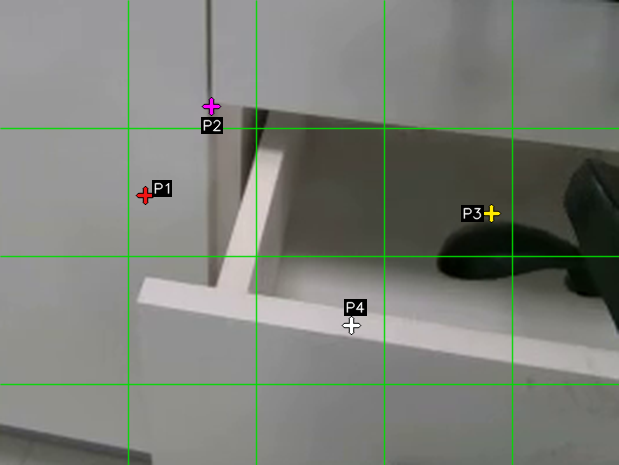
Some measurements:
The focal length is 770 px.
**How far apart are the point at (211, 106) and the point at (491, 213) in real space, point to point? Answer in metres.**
0.304

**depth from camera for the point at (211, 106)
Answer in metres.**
0.489

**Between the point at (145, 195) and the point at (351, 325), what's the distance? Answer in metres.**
0.231

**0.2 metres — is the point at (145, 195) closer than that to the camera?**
No

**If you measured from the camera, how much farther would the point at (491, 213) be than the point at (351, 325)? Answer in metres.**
0.323

